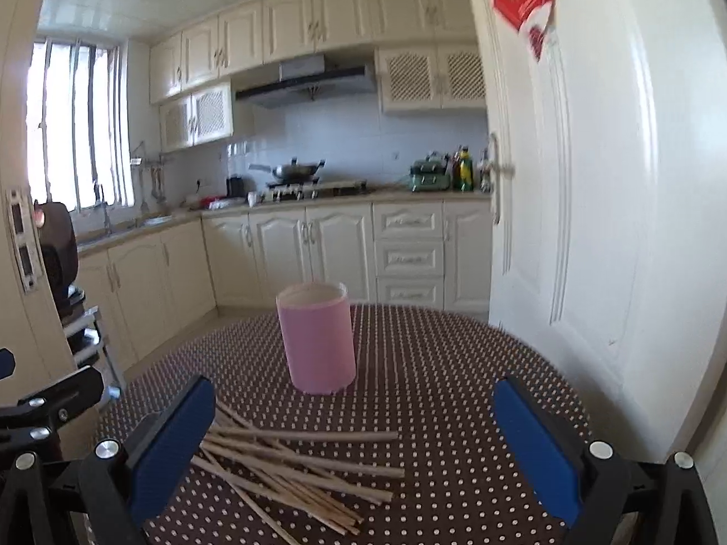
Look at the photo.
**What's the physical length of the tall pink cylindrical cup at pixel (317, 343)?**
0.131 m

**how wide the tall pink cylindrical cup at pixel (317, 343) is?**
0.076 m

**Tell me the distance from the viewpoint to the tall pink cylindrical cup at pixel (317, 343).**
0.352 m

